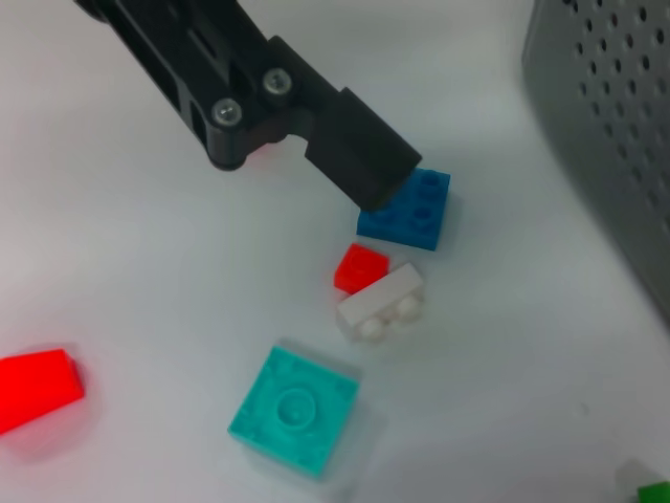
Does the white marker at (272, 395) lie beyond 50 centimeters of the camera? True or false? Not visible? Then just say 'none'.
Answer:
none
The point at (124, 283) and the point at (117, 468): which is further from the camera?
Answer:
the point at (124, 283)
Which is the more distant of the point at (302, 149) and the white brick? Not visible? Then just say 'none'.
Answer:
the point at (302, 149)
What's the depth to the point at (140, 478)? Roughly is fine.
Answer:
20 centimeters
